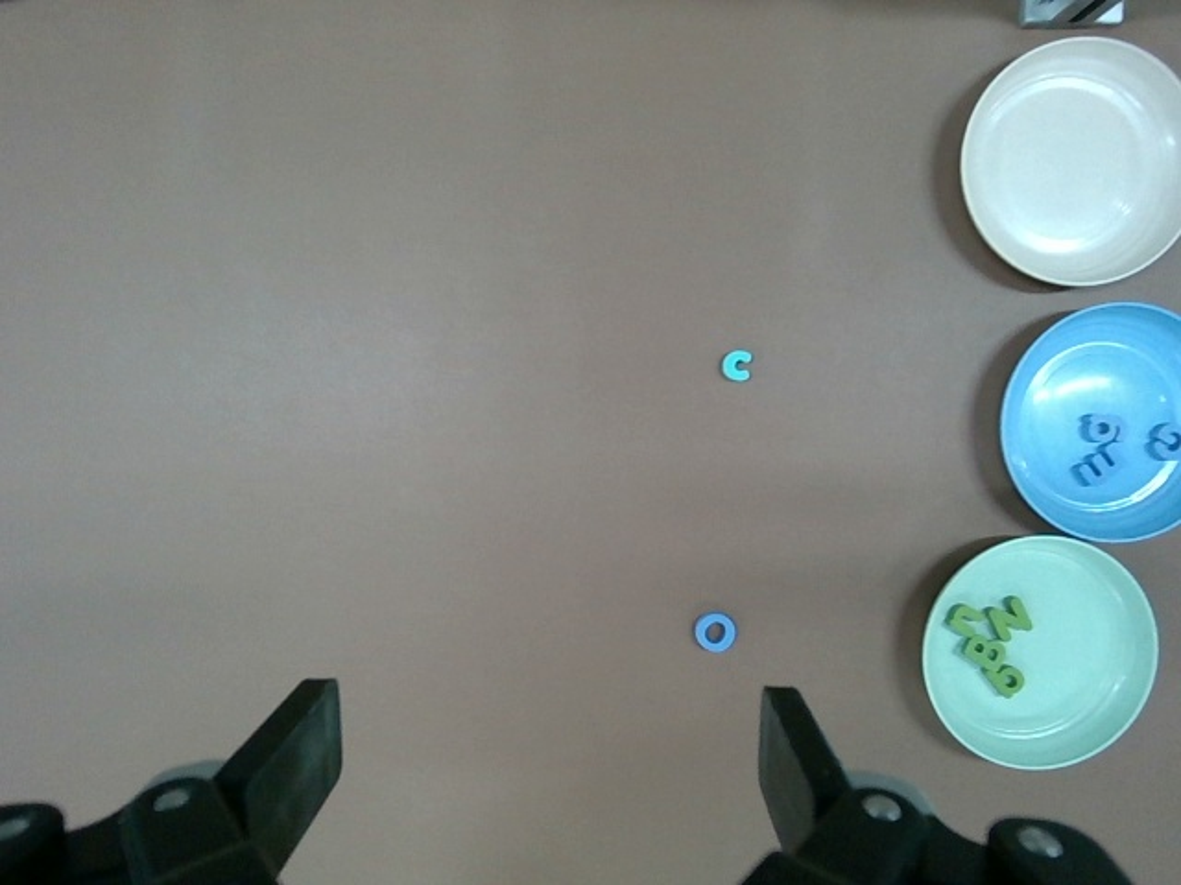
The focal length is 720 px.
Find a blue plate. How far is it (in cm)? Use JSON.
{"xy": [1093, 397], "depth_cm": 59.7}
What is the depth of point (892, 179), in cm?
59.4
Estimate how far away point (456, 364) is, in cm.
59.3
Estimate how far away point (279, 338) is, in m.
0.589
